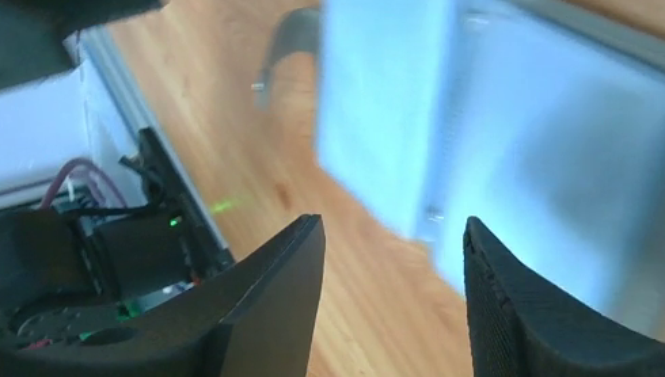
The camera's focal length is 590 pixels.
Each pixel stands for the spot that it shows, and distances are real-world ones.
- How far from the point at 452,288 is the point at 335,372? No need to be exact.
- 14 cm
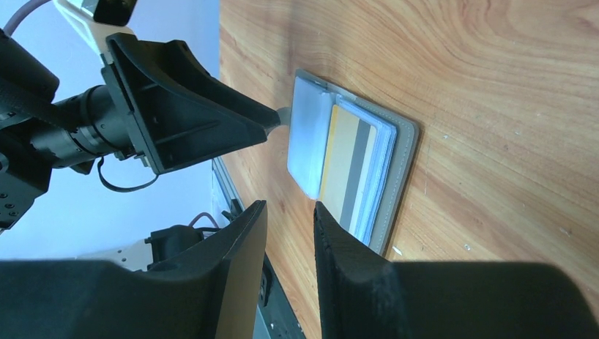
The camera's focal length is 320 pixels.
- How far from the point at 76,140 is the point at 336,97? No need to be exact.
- 22 cm
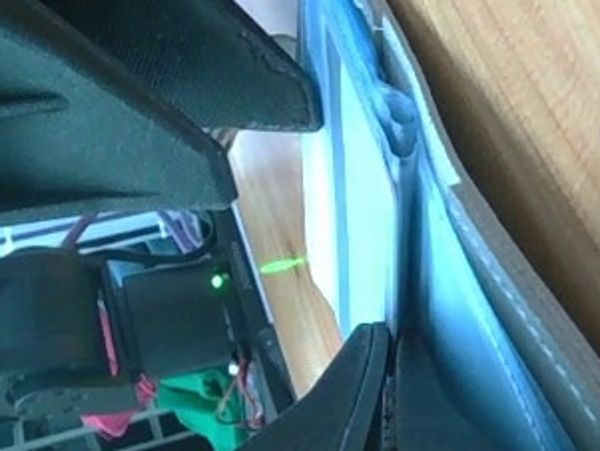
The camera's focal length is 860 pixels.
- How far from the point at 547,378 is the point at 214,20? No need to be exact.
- 13 cm
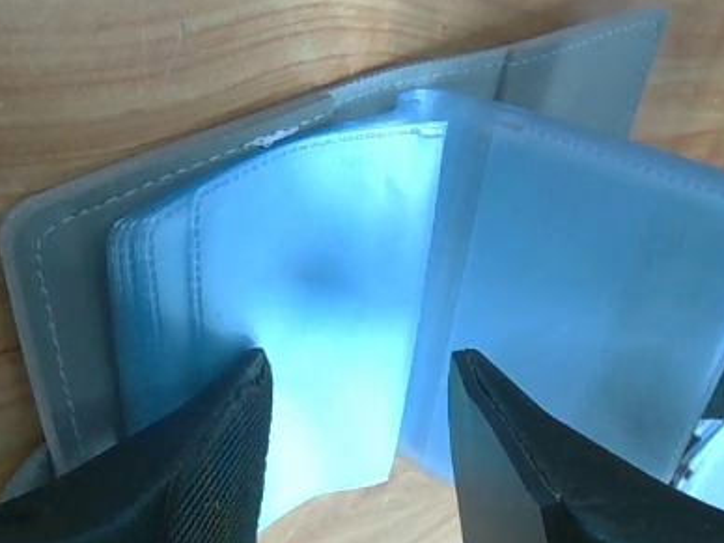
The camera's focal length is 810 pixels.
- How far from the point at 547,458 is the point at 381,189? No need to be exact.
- 7 cm
